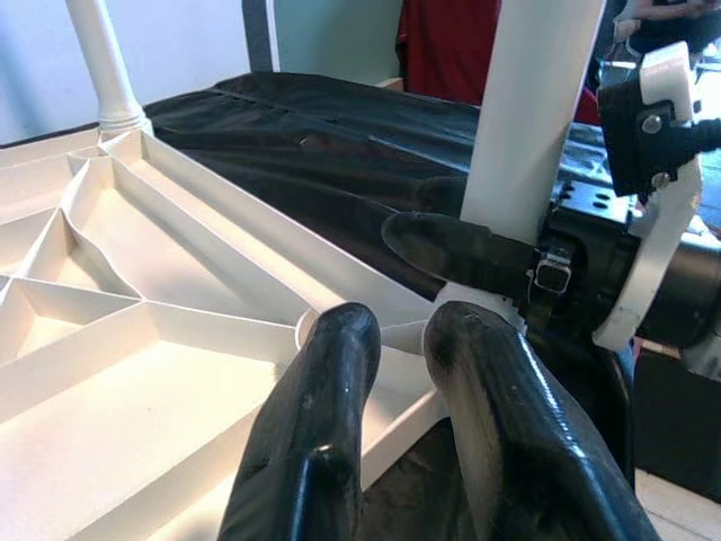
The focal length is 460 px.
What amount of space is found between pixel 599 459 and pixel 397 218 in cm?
15.5

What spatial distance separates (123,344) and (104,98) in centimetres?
25.1

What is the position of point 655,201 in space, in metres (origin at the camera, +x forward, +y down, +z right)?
(0.162, -0.025, 0.104)

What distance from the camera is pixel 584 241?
0.172 m

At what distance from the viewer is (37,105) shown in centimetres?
59.5

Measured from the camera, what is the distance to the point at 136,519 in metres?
0.145

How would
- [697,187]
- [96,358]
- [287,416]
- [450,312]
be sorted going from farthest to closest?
1. [96,358]
2. [697,187]
3. [450,312]
4. [287,416]

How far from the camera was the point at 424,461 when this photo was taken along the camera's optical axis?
188 millimetres

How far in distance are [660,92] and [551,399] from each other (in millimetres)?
135

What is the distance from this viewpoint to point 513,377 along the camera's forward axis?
67 millimetres

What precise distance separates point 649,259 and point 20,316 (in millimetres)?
274

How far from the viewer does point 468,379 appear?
0.075m

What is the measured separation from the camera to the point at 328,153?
1.507ft

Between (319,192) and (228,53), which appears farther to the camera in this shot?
(228,53)

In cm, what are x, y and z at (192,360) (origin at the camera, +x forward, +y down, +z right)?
(23.2, 4.6, -8.6)

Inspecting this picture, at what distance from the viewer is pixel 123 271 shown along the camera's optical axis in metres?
0.271

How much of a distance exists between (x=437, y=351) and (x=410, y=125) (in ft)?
1.522

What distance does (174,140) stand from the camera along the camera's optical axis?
48.5 cm

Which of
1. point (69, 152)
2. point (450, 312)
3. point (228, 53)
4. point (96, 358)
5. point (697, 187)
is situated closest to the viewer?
point (450, 312)

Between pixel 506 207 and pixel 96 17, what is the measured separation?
0.357 meters

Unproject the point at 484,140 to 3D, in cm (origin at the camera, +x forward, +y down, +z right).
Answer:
(18.3, -5.2, 4.9)

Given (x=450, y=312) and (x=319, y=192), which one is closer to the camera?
(x=450, y=312)

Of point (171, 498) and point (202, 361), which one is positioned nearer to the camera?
point (171, 498)
